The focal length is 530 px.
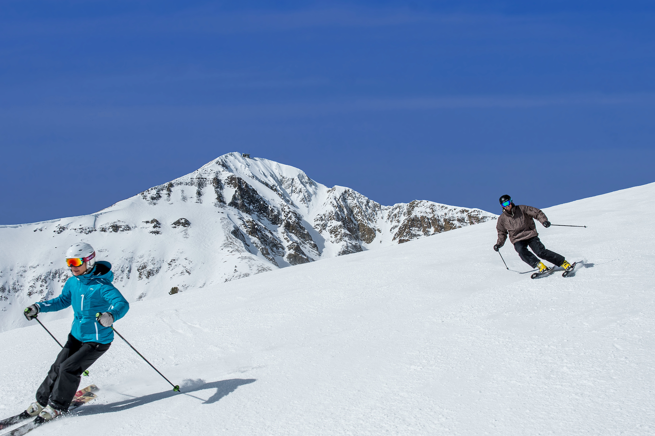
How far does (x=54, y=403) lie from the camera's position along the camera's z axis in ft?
18.9

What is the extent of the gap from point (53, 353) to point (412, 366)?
606 centimetres

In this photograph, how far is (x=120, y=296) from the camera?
5.95 meters

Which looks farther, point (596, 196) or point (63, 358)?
point (596, 196)

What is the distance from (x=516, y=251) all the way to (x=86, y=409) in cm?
941

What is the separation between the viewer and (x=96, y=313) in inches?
231

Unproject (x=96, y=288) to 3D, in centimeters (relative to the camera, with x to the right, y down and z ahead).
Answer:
(-277, 84, 620)

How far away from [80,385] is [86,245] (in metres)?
2.18

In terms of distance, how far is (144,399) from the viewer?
6.38 metres

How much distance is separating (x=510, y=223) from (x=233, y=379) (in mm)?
7177

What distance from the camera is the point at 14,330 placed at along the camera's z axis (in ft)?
39.3

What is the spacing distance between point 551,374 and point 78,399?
5610 mm

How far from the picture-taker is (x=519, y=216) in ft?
37.2

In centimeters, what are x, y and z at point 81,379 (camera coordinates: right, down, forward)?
(-349, 229, 730)

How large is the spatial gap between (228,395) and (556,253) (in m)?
7.92

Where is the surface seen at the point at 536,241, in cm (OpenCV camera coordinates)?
(422, 48, 1098)

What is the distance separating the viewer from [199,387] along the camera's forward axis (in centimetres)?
651

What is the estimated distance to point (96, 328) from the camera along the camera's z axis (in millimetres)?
6101

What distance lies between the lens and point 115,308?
5.89 m
